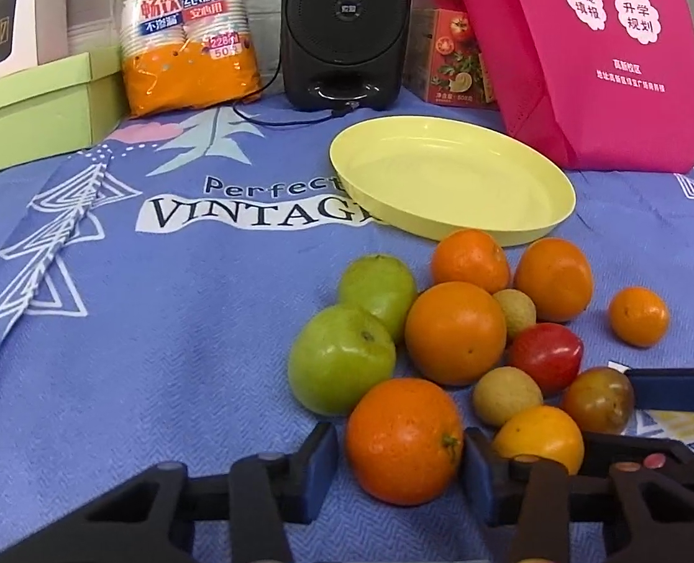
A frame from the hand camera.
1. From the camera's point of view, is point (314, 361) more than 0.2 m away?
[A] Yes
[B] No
B
